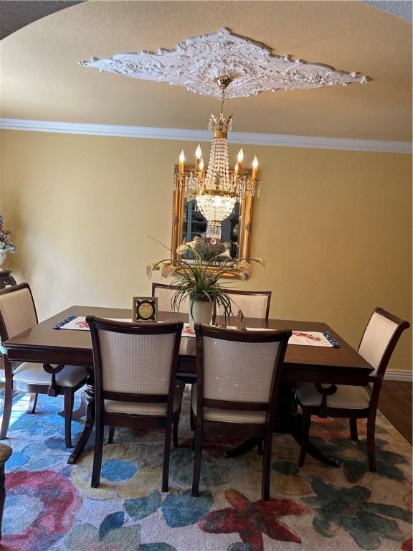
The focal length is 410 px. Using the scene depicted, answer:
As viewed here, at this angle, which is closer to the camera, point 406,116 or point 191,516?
point 191,516

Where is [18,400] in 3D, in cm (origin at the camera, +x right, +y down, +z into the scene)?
(-150, 100, 327)

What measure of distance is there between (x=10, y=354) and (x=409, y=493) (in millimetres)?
2425

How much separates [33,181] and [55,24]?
2571 millimetres

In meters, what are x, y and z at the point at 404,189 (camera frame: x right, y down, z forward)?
(2.09, -0.91, 4.33)

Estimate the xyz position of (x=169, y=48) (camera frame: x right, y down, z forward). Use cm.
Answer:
(-21, -129, 233)

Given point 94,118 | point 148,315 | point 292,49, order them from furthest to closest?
1. point 94,118
2. point 148,315
3. point 292,49

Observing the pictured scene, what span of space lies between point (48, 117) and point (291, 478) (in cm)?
387

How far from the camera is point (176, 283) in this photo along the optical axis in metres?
4.28

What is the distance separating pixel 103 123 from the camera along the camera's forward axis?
4199mm

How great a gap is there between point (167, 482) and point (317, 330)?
1.57 m

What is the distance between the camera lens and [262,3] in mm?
1816

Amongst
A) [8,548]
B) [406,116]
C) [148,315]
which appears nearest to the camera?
[8,548]

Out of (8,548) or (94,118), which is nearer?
(8,548)

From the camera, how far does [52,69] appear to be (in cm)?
276

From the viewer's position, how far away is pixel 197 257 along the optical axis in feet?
8.81

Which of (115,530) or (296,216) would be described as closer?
(115,530)

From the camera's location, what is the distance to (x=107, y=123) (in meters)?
4.19

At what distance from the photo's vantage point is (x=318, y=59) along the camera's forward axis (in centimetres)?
237

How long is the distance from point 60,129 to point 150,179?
1084 mm

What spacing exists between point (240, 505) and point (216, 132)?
218 cm

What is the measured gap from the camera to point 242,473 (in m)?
2.47

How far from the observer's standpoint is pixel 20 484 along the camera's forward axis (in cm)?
223
